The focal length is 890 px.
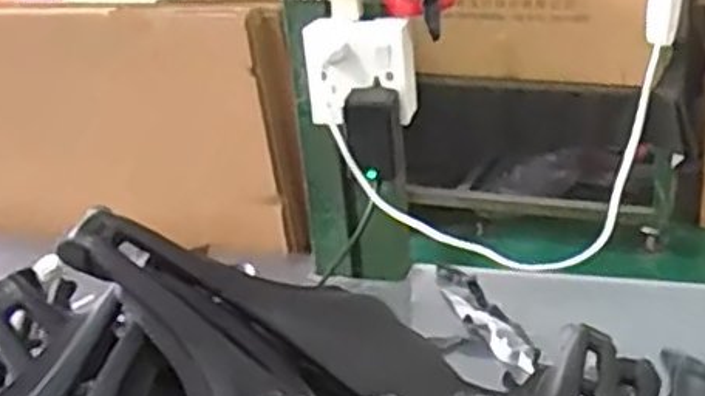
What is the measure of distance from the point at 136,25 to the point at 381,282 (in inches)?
15.13

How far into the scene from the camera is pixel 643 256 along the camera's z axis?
104.85 inches

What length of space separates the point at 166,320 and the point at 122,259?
0.146 ft

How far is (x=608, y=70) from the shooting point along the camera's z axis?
2.504 meters

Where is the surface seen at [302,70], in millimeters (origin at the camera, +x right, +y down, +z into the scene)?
(-45, -117, 814)

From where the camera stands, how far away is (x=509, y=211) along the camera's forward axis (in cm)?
294.7

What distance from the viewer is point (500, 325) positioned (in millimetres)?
787

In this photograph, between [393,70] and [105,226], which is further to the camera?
[393,70]

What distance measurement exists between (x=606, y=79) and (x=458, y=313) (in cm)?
184.2

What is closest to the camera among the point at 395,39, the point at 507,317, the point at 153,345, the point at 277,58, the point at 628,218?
the point at 153,345

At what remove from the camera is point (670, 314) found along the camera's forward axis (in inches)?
32.30

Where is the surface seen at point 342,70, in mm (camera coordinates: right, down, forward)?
(-8, -113, 783)

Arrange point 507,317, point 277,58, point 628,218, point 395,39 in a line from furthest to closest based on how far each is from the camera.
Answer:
point 628,218 > point 277,58 > point 507,317 > point 395,39

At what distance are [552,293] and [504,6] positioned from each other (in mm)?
1889

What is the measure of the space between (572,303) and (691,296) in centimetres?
11.7

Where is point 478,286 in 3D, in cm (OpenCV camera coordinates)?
(12.3, 8.6, 86.0)

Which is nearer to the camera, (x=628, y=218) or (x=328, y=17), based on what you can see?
(x=328, y=17)

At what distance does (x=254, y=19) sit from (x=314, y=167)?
0.530 feet

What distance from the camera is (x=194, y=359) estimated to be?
1.655 feet

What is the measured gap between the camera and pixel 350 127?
75.1 centimetres

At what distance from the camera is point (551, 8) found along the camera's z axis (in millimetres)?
2588

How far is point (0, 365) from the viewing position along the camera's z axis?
51.8 centimetres

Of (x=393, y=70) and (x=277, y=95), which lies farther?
(x=277, y=95)
